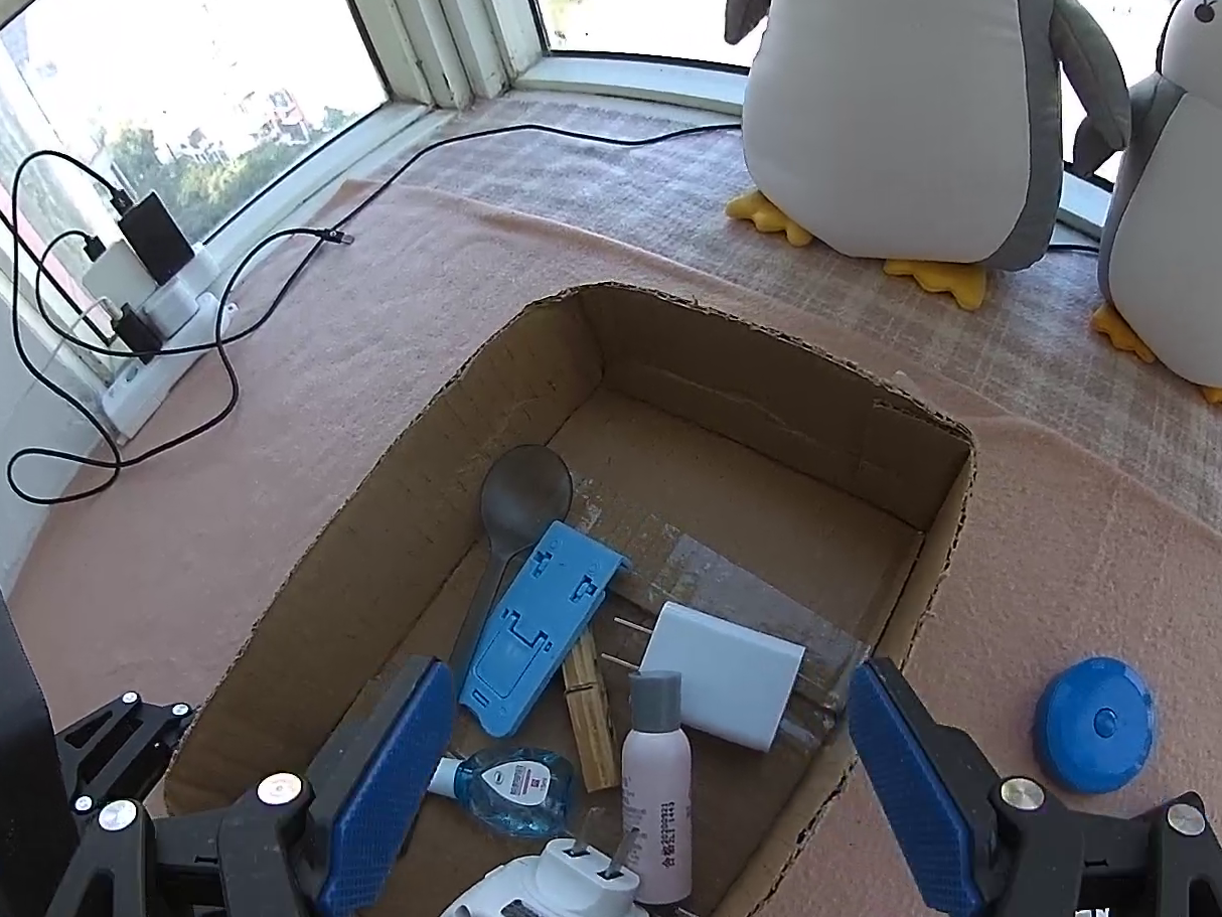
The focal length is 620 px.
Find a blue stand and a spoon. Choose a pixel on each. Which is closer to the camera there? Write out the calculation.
Blue stand: pixel (536, 625), depth ≈ 21.2 cm
Spoon: pixel (525, 489), depth ≈ 23.7 cm
Comparison: 21.2 < 23.7
Closer to the camera: blue stand
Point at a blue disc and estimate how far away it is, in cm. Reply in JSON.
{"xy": [1094, 725], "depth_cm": 16.4}
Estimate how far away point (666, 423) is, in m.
0.261
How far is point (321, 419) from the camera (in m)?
0.308
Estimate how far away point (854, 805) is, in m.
0.181
